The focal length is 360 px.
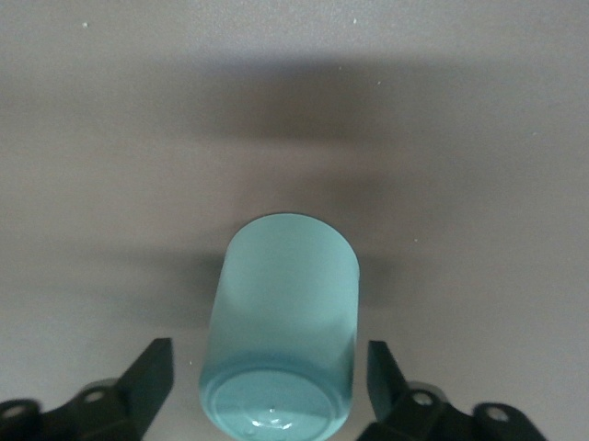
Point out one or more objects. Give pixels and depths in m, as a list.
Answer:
- cup (286, 294): 0.137 m

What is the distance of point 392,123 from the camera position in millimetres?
156

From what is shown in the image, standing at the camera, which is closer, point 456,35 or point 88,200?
point 456,35

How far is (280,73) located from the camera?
0.150 m

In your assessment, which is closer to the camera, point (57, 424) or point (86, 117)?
point (57, 424)

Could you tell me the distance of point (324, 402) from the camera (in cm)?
12.2

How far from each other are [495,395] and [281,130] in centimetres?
21.9

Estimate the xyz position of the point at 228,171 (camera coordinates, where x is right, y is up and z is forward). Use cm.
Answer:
(-3.3, 2.4, 17.2)

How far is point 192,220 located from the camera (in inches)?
7.35

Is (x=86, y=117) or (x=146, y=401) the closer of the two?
(x=146, y=401)

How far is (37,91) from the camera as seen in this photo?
0.161 metres

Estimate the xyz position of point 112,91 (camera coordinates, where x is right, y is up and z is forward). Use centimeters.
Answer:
(-8.2, 5.9, 15.8)

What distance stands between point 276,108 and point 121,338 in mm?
181

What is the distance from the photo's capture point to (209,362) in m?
0.126

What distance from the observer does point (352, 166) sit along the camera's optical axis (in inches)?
6.57

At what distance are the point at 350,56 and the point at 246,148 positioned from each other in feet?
0.198

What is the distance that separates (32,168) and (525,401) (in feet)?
1.061

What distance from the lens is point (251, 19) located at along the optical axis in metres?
0.141
